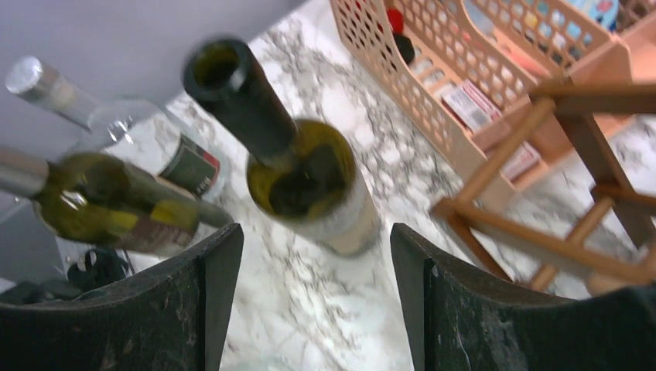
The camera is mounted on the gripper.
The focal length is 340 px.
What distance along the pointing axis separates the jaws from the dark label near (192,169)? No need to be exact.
18 cm

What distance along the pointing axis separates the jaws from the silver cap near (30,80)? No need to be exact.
14 cm

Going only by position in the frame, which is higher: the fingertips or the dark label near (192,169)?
The dark label near (192,169)

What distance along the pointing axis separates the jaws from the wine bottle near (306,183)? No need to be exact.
5 cm

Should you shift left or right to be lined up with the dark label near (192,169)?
Left

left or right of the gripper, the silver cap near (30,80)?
Left

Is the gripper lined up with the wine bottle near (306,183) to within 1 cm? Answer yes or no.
No

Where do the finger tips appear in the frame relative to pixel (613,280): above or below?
Above

